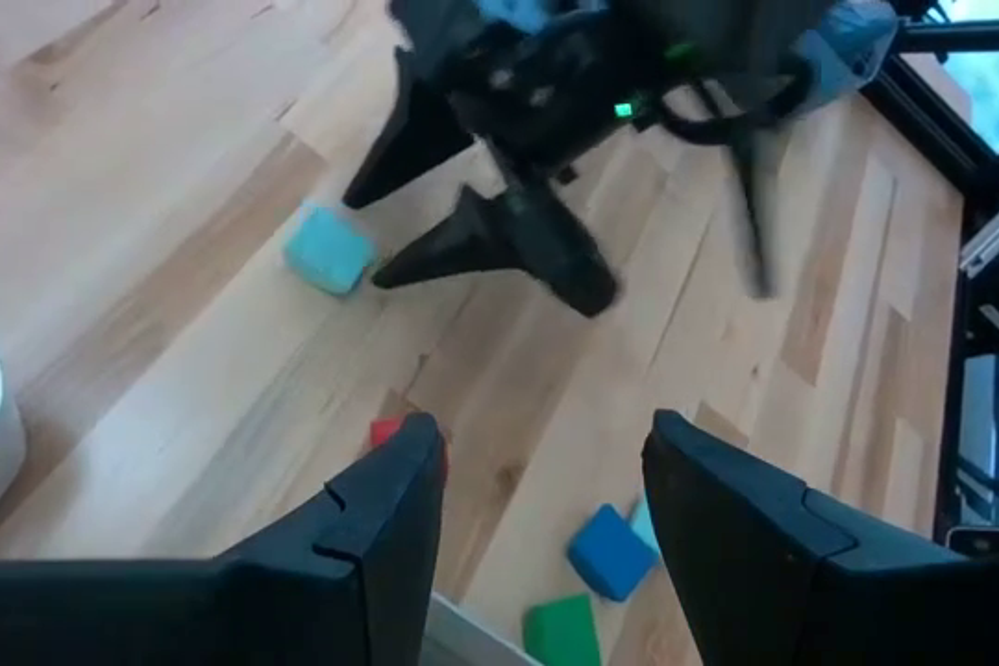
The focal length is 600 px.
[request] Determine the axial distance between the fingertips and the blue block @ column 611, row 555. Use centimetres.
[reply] 15.1
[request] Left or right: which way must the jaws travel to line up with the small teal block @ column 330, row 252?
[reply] left
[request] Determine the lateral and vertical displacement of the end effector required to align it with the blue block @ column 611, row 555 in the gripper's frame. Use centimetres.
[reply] right: 5.2, down: 15.1
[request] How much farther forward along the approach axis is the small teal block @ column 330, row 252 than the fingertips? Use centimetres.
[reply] 19.1
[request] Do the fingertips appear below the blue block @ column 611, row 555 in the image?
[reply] no
